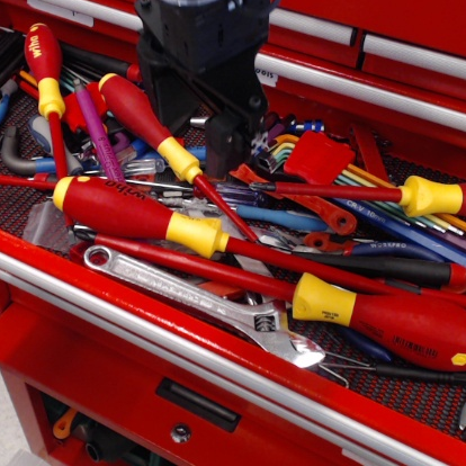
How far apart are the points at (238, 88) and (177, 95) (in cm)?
8.2
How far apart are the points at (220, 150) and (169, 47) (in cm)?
5.5
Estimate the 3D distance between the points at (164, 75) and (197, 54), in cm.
6.7
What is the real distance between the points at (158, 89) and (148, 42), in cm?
3.0
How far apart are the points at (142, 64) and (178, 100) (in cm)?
3.8
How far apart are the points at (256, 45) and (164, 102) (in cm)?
7.7
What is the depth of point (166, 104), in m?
0.389
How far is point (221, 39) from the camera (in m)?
0.316
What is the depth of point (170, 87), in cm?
38.1
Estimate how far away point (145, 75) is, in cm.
36.8
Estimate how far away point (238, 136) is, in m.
0.330
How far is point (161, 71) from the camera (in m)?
0.368
